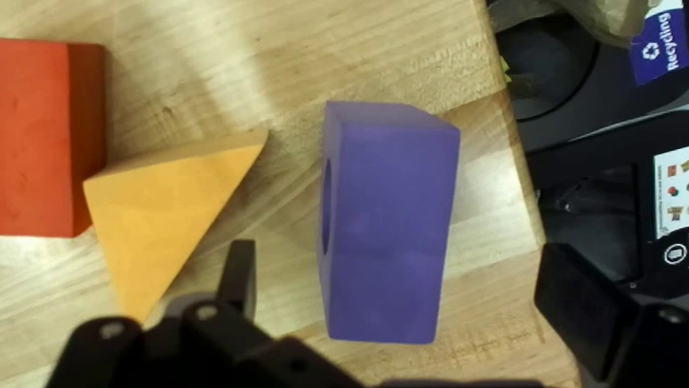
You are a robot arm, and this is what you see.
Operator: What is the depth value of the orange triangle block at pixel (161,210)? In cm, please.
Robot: Depth: 20.3cm.
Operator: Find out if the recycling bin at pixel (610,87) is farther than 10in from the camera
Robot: Yep.
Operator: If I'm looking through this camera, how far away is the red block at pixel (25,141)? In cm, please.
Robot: It's about 18.8cm away.
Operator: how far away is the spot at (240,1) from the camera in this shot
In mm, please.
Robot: Estimated at 222mm.
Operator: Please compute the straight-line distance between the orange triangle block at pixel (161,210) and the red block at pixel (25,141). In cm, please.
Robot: ~5.7cm
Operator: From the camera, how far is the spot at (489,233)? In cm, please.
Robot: That's 25.9cm.
